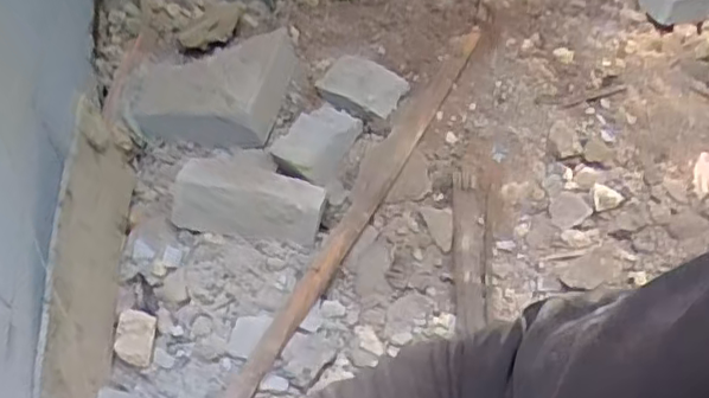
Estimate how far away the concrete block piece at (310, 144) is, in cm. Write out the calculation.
Edge pixels: (334, 107), (292, 173)
Real span: about 11.4 cm
Span in the image = sqrt((334 - 292)^2 + (173 - 107)^2) = 78 px
Focal length: about 730 px
Depth = focal length * real span / span in the image = 730 * 11.4 / 78 = 106.7 cm
